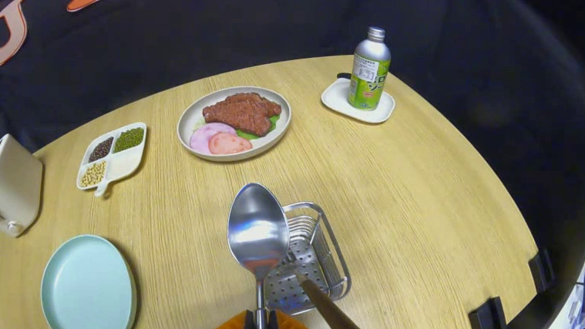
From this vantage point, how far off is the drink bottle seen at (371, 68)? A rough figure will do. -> 0.37 m
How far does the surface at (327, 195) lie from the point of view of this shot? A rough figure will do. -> 0.35 m
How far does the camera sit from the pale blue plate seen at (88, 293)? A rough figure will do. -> 0.23 m
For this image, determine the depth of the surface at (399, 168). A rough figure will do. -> 0.38 m
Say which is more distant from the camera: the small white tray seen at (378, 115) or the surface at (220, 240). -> the small white tray seen at (378, 115)
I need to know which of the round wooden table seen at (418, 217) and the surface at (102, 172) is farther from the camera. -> the surface at (102, 172)
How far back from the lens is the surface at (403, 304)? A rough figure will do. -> 0.25 m
